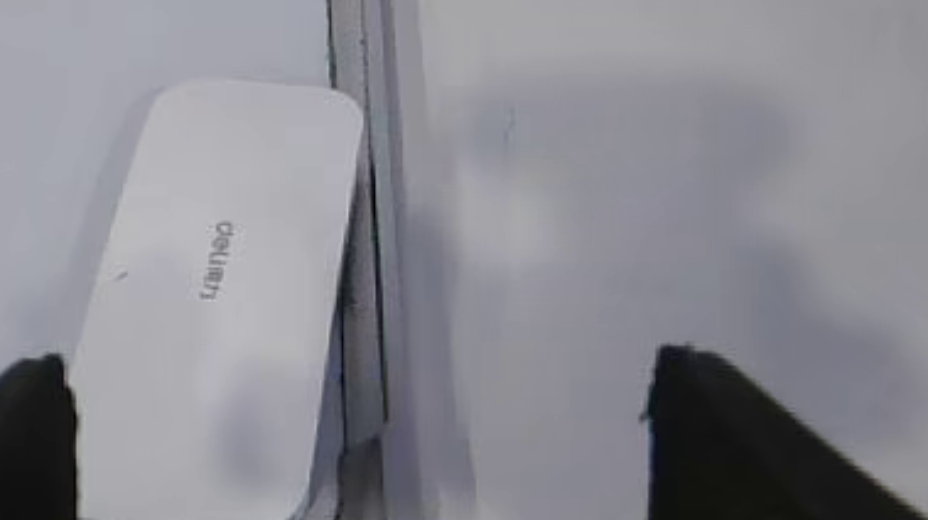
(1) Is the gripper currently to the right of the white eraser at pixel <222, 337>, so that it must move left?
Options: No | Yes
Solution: Yes
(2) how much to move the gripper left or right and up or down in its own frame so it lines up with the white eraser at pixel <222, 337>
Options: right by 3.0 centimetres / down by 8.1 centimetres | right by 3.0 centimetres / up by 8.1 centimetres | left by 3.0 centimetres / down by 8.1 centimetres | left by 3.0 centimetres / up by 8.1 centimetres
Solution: left by 3.0 centimetres / down by 8.1 centimetres
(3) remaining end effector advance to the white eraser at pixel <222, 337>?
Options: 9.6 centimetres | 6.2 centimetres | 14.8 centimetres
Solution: 14.8 centimetres
